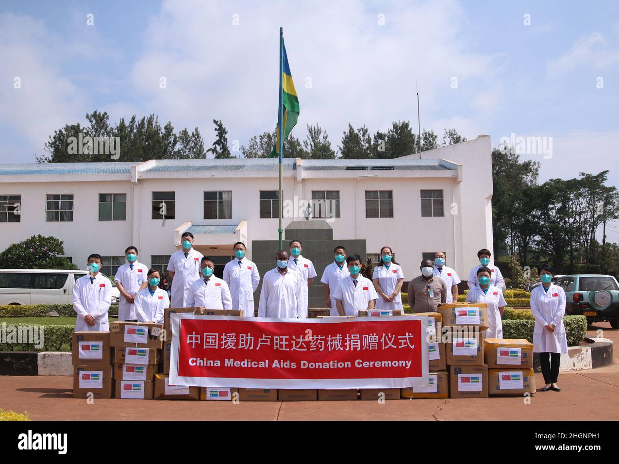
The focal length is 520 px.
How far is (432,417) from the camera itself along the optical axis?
536 cm

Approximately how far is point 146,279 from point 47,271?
34.8 feet

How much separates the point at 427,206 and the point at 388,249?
632 inches

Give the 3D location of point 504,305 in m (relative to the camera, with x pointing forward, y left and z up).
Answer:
(7.48, -2.79, -1.05)

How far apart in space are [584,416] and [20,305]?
52.2 ft

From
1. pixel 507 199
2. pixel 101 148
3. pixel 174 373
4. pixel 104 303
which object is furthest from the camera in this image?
pixel 507 199

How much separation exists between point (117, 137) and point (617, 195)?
42.7 m

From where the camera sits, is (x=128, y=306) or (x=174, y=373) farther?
(x=128, y=306)

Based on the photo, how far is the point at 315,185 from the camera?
2319 cm

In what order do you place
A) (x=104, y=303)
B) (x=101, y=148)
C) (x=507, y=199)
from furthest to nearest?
(x=507, y=199), (x=101, y=148), (x=104, y=303)

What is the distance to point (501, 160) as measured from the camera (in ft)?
170

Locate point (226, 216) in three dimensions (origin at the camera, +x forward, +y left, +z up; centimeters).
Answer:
(2297, 362, 67)

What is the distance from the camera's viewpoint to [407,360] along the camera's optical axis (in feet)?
20.4

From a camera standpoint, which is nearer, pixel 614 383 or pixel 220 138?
pixel 614 383

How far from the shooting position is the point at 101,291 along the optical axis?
7401mm

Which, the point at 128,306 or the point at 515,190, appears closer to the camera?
the point at 128,306

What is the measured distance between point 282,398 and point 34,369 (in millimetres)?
4182

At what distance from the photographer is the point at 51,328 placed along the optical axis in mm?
8334

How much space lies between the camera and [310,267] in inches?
339

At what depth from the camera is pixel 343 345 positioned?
6199 mm

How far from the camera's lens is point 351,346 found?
20.4 ft

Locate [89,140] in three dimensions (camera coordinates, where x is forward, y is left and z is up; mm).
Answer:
(41367, 17372, 7190)
